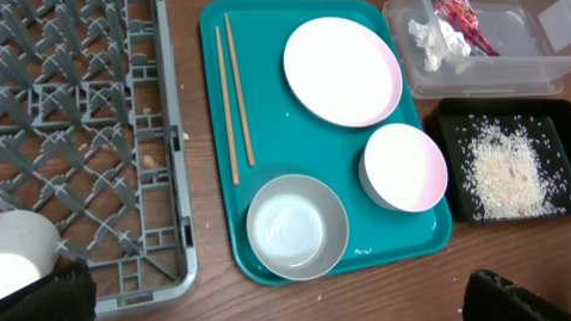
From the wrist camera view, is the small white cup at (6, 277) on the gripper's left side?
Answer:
yes
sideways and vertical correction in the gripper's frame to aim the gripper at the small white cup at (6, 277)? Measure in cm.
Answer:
21.7 cm to the left, 15.4 cm down
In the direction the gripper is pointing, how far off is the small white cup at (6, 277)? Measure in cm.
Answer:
15.5 cm
